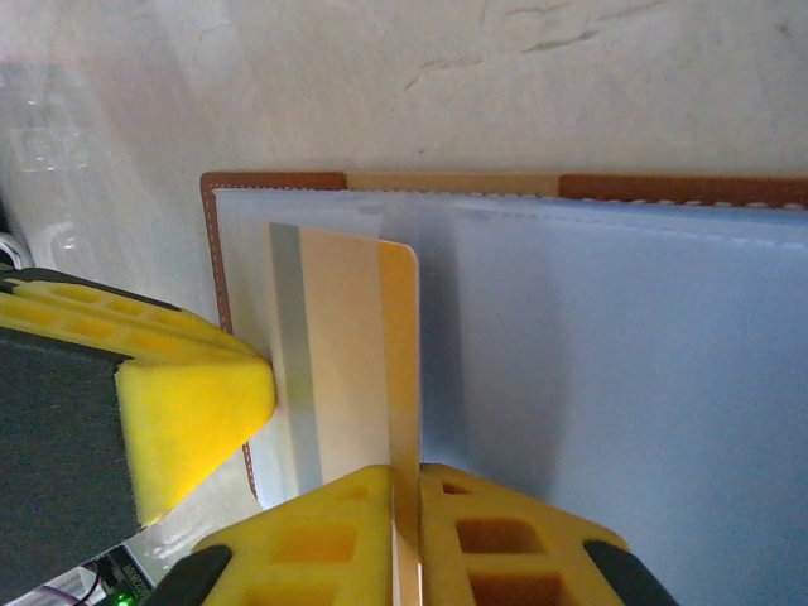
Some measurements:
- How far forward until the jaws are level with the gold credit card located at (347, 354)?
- 16 mm
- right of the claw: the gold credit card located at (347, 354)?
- nope
